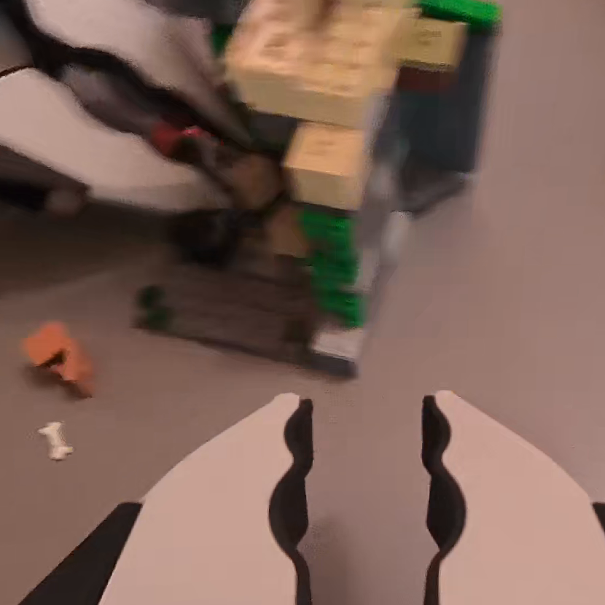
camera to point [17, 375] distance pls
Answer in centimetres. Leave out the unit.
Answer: 25.3
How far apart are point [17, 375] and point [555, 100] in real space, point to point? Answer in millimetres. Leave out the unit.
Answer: 264
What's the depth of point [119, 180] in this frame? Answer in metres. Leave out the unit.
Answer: 0.242
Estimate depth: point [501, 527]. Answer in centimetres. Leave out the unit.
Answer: 8.0
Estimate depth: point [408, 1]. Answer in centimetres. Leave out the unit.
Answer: 18.2
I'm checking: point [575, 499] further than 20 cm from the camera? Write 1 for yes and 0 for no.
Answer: 0
